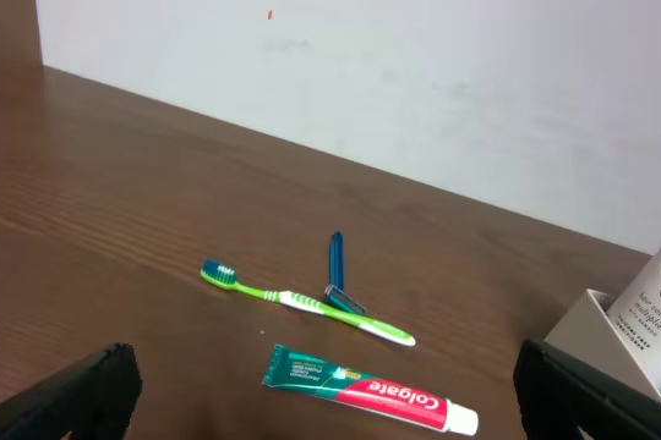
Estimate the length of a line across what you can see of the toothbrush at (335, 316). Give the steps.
Actual size ≈ 18.4 cm
Endpoints: (203, 268), (412, 345)
Size in pixels = √((412 − 203)² + (345 − 268)²) = 223 px
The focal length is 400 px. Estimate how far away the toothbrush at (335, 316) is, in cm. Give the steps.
Distance from the camera = focal length × actual size / size in pixels = 400 × 18.4 / 223 = 33.0 cm
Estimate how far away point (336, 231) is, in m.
0.428
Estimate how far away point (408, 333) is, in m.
0.341
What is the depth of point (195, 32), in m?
0.567
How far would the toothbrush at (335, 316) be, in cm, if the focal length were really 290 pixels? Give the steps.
Distance from the camera = focal length × actual size / size in pixels = 290 × 18.4 / 223 = 23.9 cm
